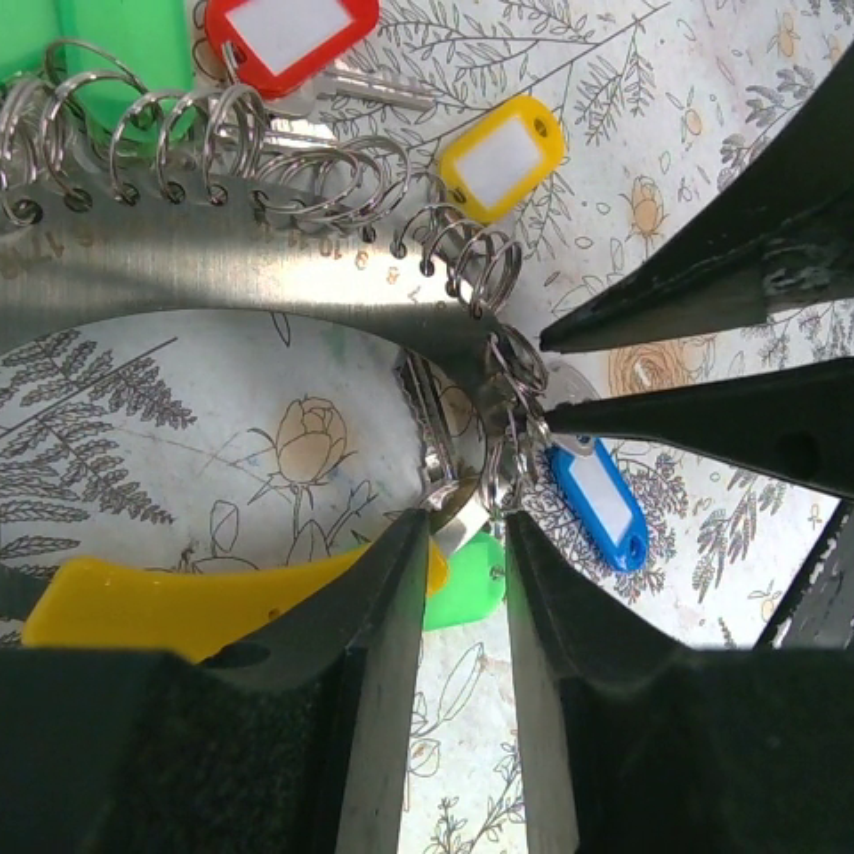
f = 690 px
Q: Relative to where the hand is now, is the blue-tagged key @ x=600, y=497 left or right?
A: Right
Q: Is the target, the yellow key @ x=513, y=150, left or right of where the fingers are?
A: Right
Q: Does the red tag @ x=287, y=40 lie left or right of the jaws?
A: Left
Q: How much farther forward along the gripper's axis is the blue-tagged key @ x=600, y=497 than the fingertips?
A: 3.1 centimetres
